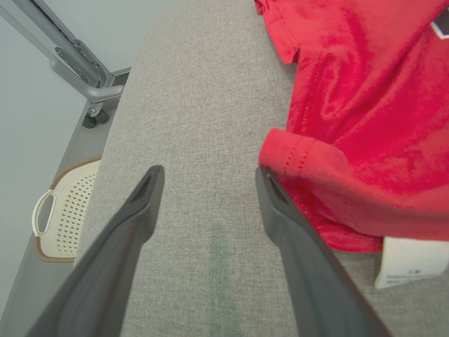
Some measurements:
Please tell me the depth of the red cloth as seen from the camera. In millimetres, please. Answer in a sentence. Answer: The red cloth lies at roughly 129 mm from the camera.
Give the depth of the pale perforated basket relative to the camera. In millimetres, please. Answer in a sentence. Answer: Along the camera's viewing axis, the pale perforated basket is 537 mm out.
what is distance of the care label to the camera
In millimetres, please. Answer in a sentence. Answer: Seen from the camera, the care label lies at a depth of 104 mm.
